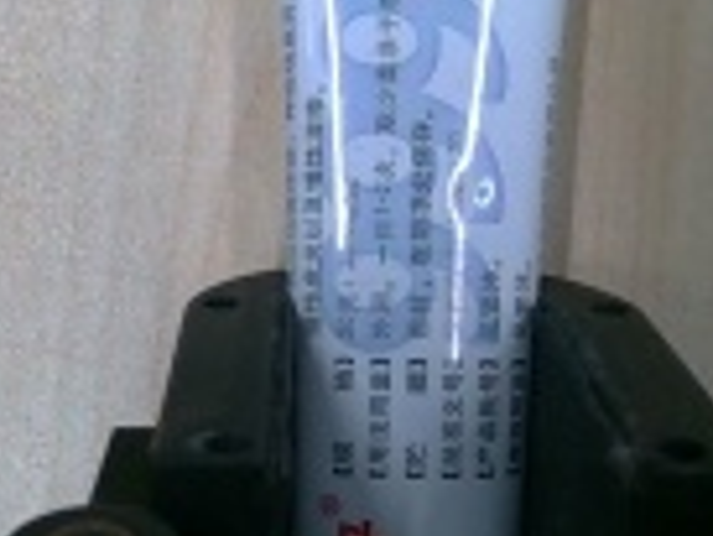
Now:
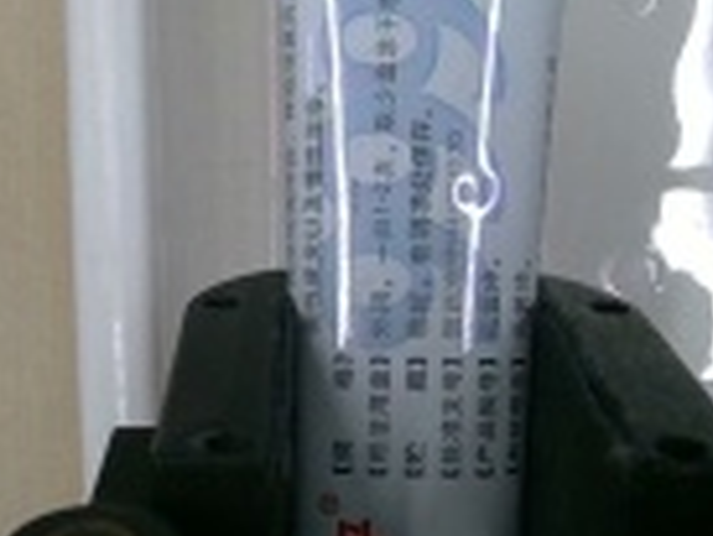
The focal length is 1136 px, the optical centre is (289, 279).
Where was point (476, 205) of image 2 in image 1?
moved
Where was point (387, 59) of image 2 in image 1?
moved
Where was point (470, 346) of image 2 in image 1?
moved
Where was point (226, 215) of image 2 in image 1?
out of view
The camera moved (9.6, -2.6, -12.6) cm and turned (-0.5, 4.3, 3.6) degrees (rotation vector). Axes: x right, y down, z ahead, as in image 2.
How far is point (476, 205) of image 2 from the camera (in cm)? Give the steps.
In image 1: it moved, so can't triangulate
Depth ≈ 8.9 cm
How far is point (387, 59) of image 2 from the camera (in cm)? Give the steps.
In image 1: it moved, so can't triangulate
Depth ≈ 8.7 cm
